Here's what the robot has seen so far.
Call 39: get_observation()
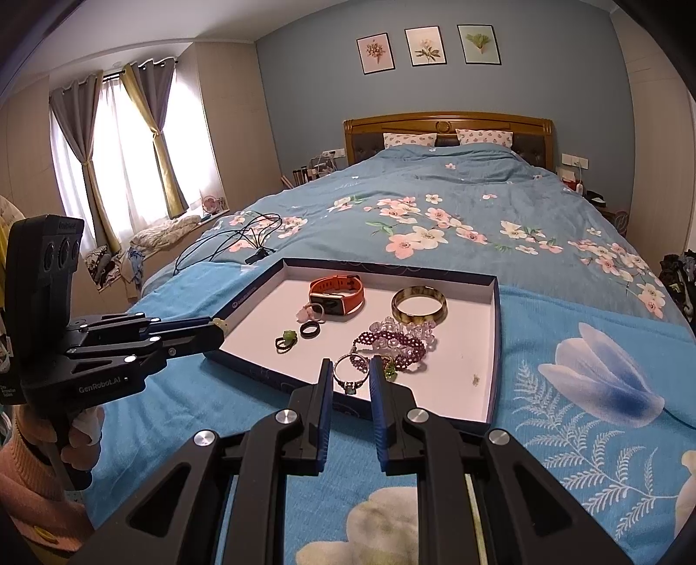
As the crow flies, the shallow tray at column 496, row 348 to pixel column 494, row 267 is 12.6 inches.
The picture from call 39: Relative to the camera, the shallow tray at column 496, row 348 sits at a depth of 7.8 inches.
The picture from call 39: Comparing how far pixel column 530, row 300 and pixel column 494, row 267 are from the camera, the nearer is pixel column 530, row 300.
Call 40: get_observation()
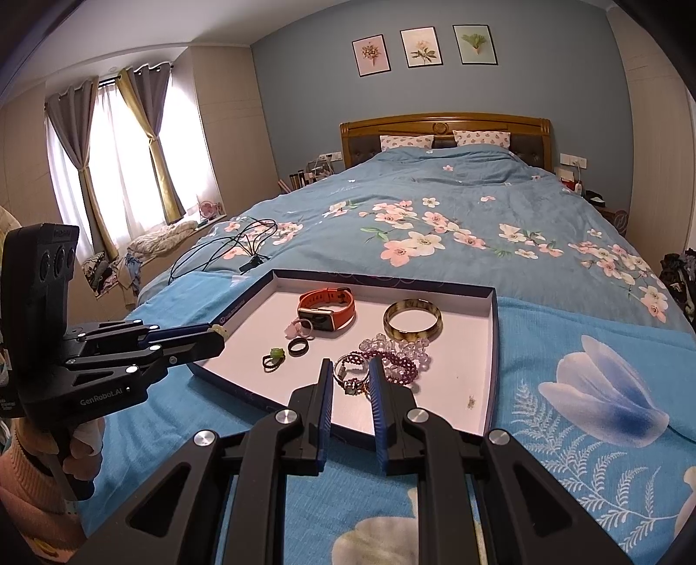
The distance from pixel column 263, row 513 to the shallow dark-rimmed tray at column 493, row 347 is 8.5 inches.
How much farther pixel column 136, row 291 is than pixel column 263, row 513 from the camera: 62.0 inches.
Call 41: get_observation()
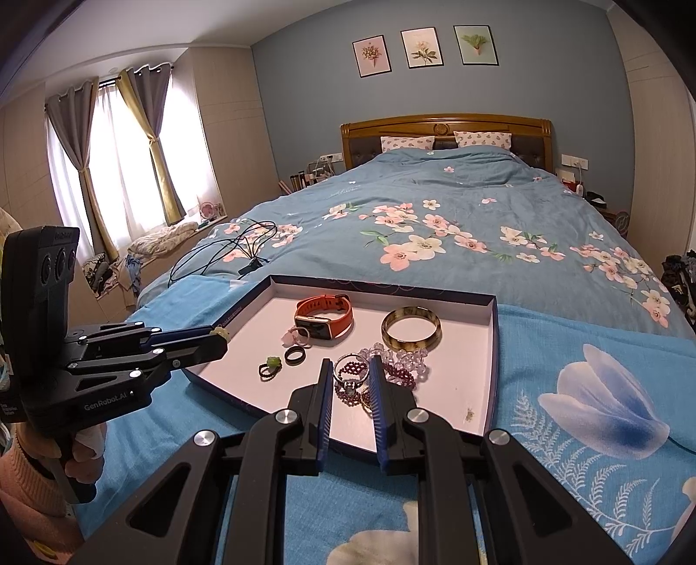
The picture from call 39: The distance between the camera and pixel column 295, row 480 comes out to 6.2 inches.
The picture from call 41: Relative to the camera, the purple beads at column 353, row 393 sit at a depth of 8.7 inches.
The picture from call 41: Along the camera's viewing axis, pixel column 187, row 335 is 6.5 inches out.
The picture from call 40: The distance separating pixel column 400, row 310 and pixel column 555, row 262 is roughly 18.1 inches.
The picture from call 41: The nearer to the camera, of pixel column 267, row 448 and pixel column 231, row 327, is pixel column 267, row 448.
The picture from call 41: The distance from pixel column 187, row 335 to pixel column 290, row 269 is 16.8 inches.
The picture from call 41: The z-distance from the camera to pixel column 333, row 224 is 27.5 inches.
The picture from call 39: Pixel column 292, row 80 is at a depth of 78.9 inches.
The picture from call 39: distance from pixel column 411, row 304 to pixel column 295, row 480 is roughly 8.6 inches
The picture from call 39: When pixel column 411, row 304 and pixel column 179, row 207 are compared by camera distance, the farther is pixel column 179, row 207.
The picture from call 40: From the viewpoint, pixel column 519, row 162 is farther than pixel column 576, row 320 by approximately 44.3 inches.
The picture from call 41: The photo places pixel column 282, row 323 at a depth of 12.7 inches.
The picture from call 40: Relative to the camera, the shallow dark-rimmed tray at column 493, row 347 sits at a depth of 8.0 inches.
